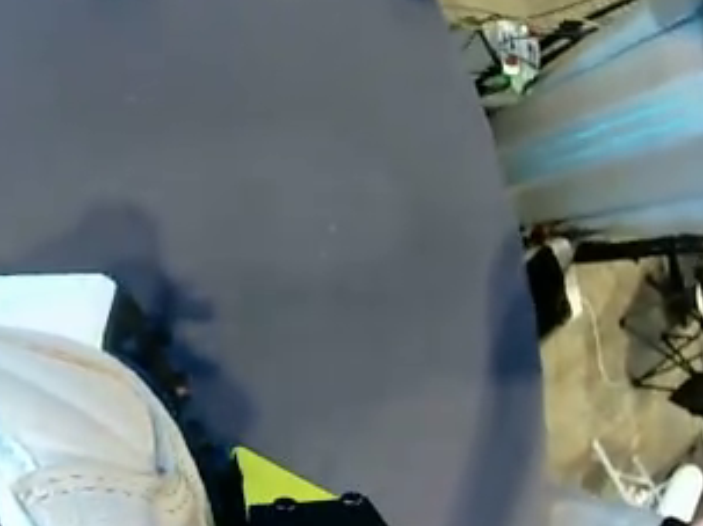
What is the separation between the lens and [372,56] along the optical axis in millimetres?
461

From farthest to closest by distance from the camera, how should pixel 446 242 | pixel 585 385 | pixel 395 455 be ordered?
pixel 585 385
pixel 446 242
pixel 395 455

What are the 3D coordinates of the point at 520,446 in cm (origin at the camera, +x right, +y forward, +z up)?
(20.8, 52.0, -20.3)

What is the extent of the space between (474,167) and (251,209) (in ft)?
0.81

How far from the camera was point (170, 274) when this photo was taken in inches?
14.27

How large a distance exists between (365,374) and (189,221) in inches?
7.99

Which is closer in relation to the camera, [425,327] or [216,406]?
[216,406]

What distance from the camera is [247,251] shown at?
391mm

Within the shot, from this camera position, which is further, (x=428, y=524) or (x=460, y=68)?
(x=460, y=68)

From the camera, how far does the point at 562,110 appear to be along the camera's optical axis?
29.16 inches

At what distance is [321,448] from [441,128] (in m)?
0.33

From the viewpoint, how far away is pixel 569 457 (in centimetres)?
166.8

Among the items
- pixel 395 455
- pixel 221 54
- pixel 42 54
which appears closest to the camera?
pixel 42 54

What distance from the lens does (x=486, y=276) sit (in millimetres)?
501

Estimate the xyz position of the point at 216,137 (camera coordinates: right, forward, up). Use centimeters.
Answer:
(-10.8, 38.6, 10.5)

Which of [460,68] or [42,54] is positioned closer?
[42,54]

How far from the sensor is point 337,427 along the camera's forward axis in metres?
0.42

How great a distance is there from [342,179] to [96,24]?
0.847 ft

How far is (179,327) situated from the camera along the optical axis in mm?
363

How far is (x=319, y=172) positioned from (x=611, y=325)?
1808 millimetres

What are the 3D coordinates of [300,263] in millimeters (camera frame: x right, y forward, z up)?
(-43, 411, 0)

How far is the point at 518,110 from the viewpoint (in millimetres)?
870

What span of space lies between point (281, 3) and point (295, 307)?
286mm
